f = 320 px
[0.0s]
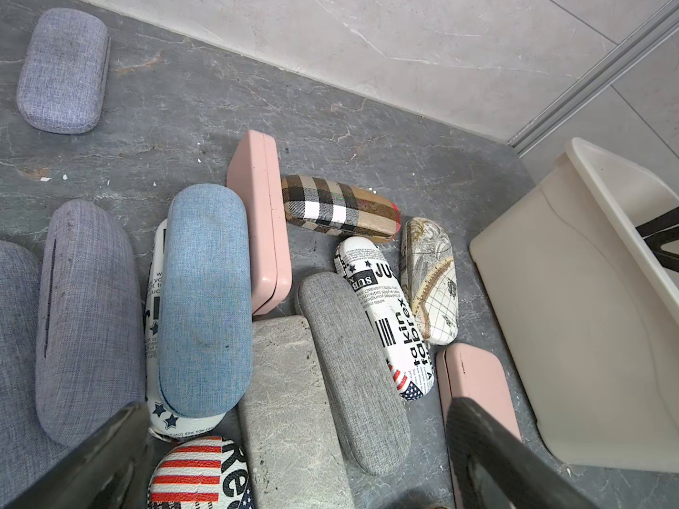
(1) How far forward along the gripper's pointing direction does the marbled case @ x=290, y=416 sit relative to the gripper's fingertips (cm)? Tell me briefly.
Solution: 9.2 cm.
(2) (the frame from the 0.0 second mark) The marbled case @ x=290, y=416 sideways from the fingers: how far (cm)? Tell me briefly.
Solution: Close to 0.8 cm left.
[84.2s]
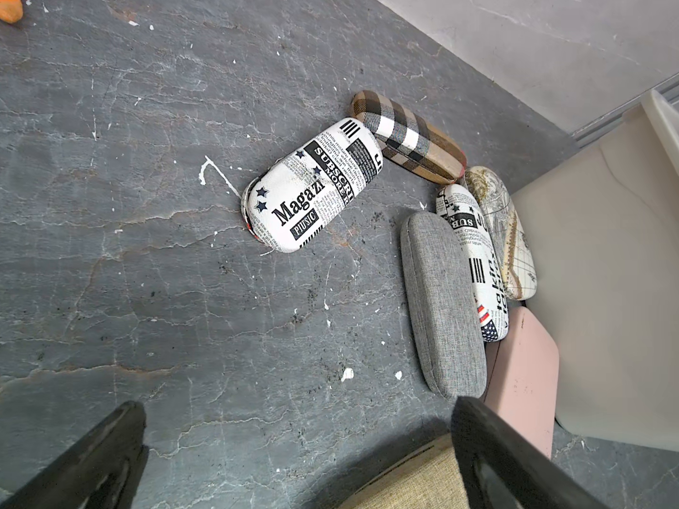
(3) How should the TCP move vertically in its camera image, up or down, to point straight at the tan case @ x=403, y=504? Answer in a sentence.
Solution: Head down to aim at the tan case @ x=403, y=504.
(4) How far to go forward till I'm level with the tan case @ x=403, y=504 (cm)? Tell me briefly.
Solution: 4.7 cm from the fingertips.
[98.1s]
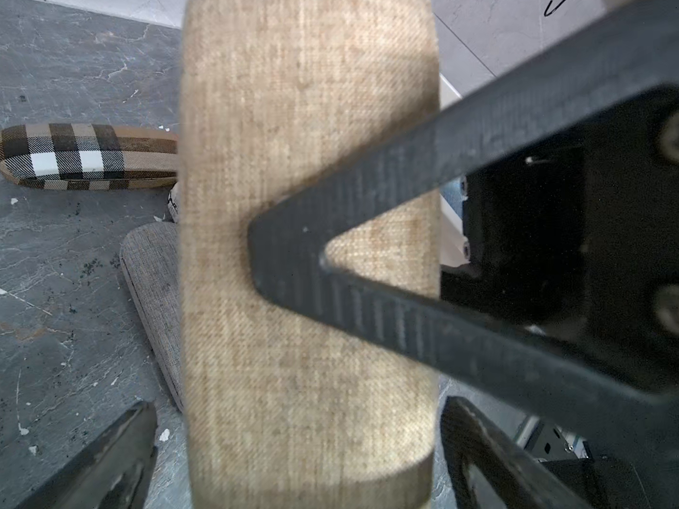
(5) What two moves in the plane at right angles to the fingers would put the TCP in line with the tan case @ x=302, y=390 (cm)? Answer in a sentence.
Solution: Shift it 0.0 cm right and 3.1 cm up.
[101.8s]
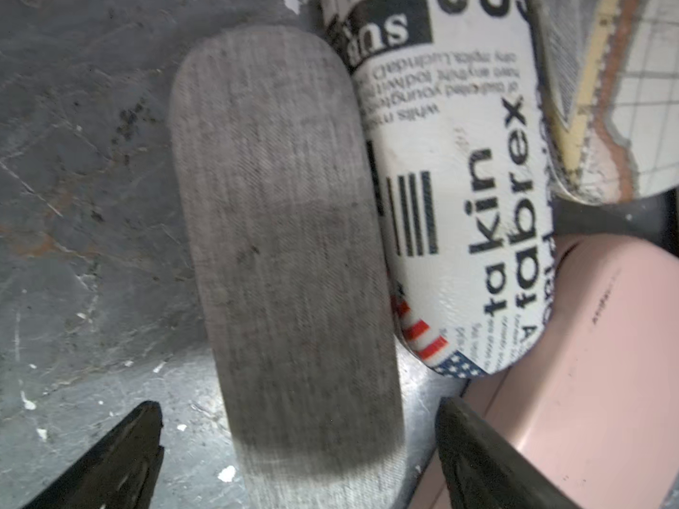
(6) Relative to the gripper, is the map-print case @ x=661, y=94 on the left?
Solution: no
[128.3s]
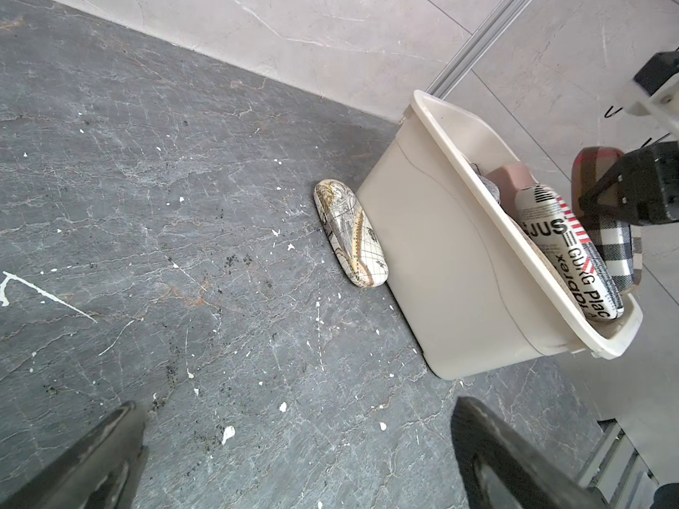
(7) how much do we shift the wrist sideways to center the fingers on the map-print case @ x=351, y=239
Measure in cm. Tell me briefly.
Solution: Approximately 6.5 cm right.
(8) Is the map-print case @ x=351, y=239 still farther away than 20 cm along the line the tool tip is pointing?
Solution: yes
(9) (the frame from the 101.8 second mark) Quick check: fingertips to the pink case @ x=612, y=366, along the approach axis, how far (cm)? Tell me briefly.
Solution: About 1.9 cm.
